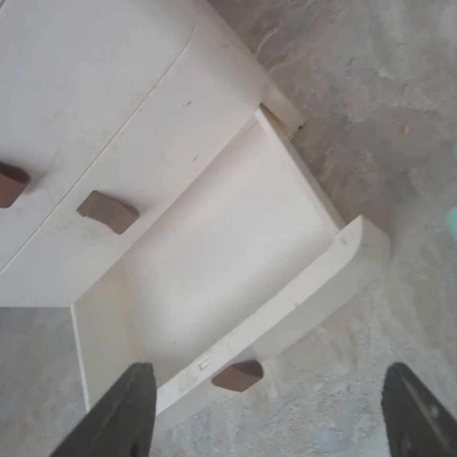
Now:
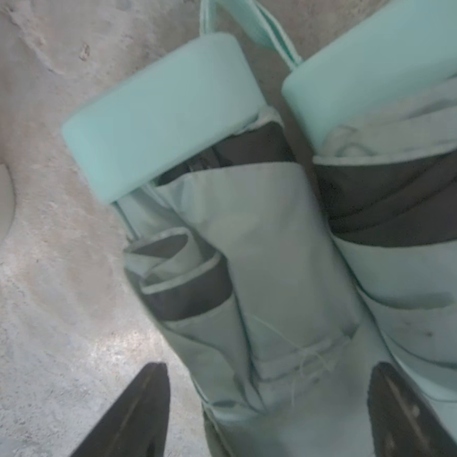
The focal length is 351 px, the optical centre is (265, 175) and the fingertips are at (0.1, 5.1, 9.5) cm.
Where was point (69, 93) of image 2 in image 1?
[430, 206]
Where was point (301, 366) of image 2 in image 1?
out of view
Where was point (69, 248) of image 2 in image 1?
[417, 285]
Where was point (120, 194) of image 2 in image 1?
out of view
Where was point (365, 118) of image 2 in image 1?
out of view
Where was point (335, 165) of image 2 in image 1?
out of view
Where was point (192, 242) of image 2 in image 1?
out of view
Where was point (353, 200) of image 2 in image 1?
out of view
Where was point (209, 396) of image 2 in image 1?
out of view
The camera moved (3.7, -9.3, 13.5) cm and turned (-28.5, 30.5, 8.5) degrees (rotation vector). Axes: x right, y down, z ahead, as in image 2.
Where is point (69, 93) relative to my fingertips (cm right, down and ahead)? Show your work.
In image 1: (430, 206)
Lens distortion: small
With the camera's turn undone = (430, 206) rotated by (28.5, -30.5, -8.5) degrees = (224, 13)
Shift in x = 224 - 69 = 155 px
Pixels from centre = 224 - 265 = -41 px
Depth = (focal length * move right - pixels from centre * move ahead) / shift = (351 * 3.7 - (-41) * 13.5) / 155 = (1298.7 - (-553.5)) / 155 = 1852.2 / 155 = 11.9 cm
Right of the camera ~ -6.7 cm
Down from the camera ~ -2.6 cm
Offset = (right, down, depth) - fingertips = (-6.7, -2.6, 11.9) - (0.1, 5.1, 9.5) = (-6.8, -7.7, 2.4) cm
Is that point where the fingertips would close? no
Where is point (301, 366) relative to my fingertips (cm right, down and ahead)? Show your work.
In image 1: out of view, so can't triangulate
Depth ~ 9.4 cm
Right of the camera ~ 1.0 cm
Down from the camera ~ 4.8 cm
Offset = (right, down, depth) - fingertips = (1.0, 4.8, 9.4) - (0.1, 5.1, 9.5) = (0.9, -0.3, -0.1) cm
Is that point where the fingertips would close? yes
